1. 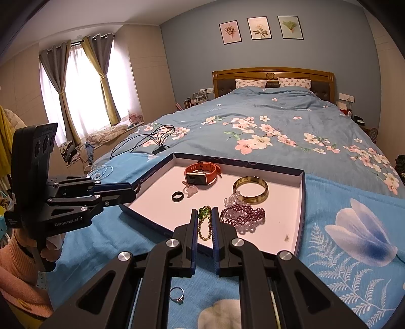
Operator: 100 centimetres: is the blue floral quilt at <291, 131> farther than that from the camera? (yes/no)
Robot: no
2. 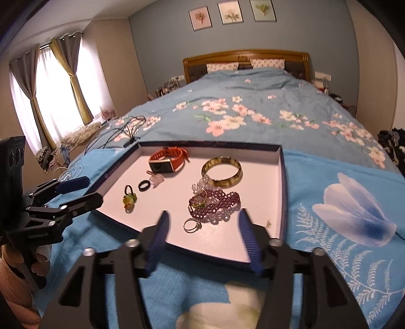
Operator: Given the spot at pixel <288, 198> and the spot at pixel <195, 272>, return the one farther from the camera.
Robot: spot at pixel <288, 198>
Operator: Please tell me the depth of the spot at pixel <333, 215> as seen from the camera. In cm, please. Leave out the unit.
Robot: 14.0
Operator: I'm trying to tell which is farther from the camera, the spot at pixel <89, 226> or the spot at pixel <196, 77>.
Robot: spot at pixel <196, 77>
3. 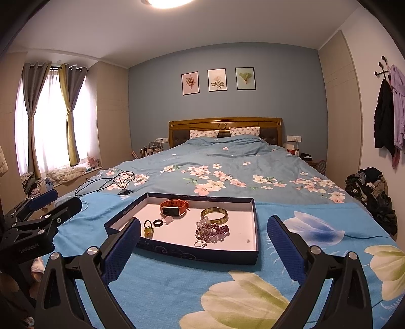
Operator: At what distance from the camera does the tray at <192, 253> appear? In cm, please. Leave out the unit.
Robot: 22.1
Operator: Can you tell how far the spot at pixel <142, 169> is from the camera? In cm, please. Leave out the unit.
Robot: 117.4
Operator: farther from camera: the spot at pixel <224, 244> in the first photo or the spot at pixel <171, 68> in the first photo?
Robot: spot at pixel <171, 68> in the first photo
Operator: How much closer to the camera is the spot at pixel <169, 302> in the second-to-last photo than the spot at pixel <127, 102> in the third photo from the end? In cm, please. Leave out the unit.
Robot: 222.5
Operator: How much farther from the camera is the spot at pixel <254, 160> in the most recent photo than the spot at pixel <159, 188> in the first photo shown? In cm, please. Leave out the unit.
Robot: 94.4
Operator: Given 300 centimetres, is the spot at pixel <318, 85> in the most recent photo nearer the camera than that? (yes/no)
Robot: yes
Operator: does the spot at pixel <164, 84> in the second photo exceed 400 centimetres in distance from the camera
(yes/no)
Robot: no
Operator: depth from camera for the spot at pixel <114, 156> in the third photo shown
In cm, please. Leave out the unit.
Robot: 245.2
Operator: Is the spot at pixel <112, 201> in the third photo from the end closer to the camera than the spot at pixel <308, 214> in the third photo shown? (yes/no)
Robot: yes
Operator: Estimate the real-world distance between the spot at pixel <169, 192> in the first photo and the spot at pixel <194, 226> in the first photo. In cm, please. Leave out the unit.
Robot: 20.9
